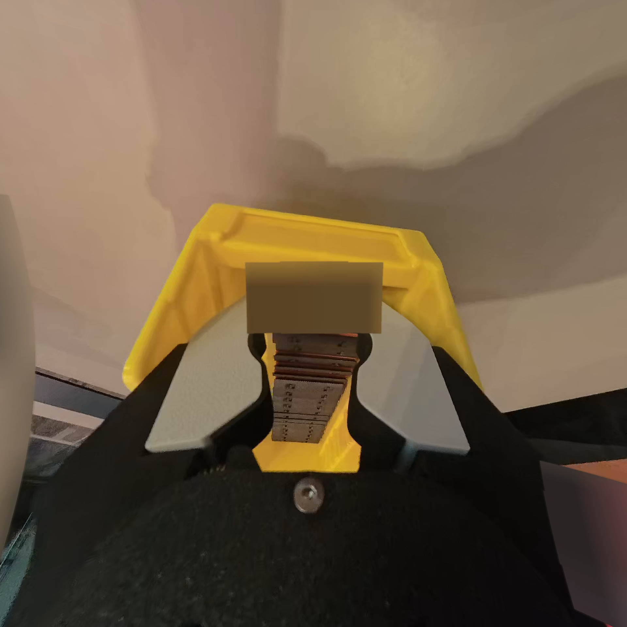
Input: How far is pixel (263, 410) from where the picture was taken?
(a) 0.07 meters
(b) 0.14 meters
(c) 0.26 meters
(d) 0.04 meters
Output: a
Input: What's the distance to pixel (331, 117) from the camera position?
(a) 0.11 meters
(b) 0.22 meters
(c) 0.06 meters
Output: a
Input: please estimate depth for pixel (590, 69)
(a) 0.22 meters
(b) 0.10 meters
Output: b
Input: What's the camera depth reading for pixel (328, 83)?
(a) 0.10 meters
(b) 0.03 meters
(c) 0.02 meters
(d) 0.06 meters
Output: a
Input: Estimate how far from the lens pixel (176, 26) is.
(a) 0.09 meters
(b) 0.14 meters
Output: a
